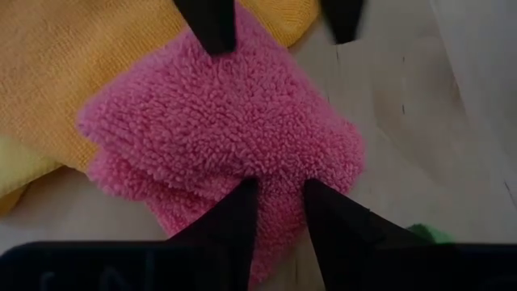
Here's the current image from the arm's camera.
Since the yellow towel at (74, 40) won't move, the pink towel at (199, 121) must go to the left in the image to meet it.
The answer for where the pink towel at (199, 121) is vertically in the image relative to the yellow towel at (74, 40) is down.
